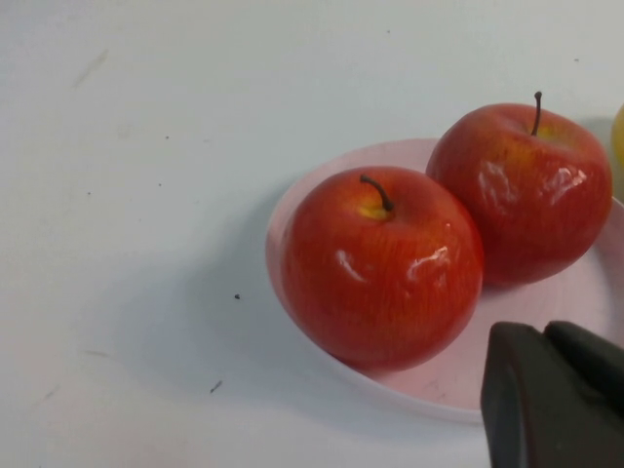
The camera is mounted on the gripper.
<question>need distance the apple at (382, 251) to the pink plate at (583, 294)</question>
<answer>13.1 cm</answer>
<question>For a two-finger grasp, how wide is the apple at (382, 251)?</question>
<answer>7.6 cm</answer>
